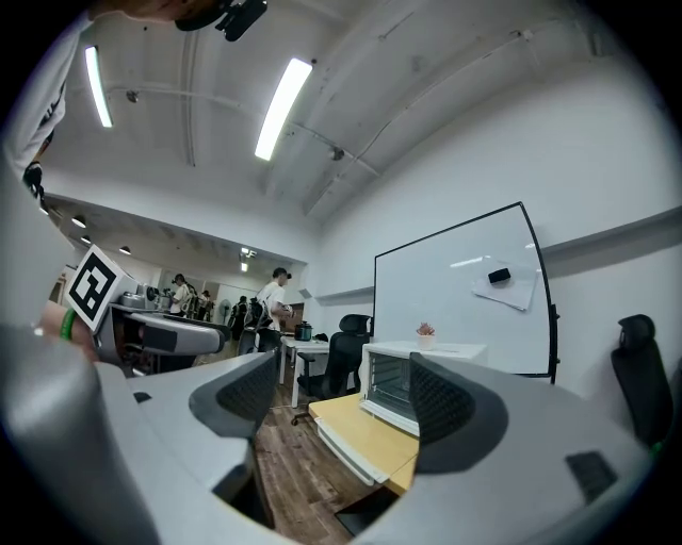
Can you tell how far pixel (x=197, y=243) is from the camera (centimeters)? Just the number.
406

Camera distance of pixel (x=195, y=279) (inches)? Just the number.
154

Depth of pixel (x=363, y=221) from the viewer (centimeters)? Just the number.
204

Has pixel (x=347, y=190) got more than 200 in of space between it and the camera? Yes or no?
no

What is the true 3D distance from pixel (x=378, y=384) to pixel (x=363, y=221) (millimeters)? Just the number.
1863

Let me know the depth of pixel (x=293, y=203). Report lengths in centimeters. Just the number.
297

